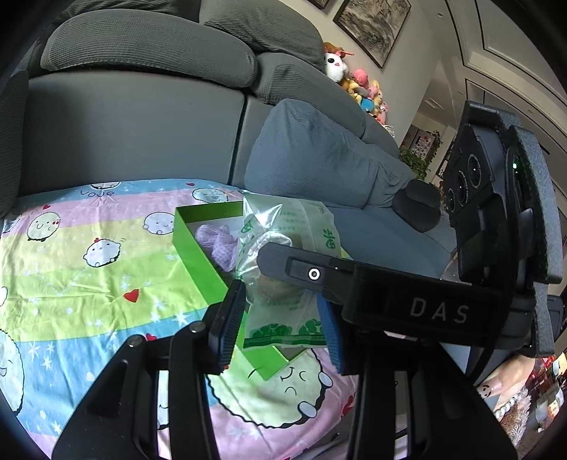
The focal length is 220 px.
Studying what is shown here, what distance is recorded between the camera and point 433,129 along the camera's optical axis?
3.245 metres

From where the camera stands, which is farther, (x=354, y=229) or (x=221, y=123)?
(x=354, y=229)

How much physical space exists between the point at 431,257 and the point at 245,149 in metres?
1.009

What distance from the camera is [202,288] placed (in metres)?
0.276

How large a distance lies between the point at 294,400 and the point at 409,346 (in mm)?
210

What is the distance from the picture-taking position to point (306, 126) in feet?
1.971

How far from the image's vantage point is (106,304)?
201mm

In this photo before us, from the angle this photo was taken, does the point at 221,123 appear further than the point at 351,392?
Yes

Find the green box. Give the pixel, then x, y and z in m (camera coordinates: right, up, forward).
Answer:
[198, 248], at (-0.109, -0.020, 0.260)

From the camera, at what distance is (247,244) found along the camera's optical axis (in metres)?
0.132

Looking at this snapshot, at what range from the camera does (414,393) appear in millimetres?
51

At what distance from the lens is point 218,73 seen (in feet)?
1.626

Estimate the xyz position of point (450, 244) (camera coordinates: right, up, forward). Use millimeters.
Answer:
(1133, -87, 1180)

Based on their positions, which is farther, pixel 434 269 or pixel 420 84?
pixel 420 84

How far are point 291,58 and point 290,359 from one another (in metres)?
0.875

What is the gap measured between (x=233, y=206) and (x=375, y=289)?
1.180 feet

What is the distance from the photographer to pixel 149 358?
6.4 cm

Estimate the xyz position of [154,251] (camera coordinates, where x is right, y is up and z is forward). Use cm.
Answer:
(-21.6, -3.3, 31.6)
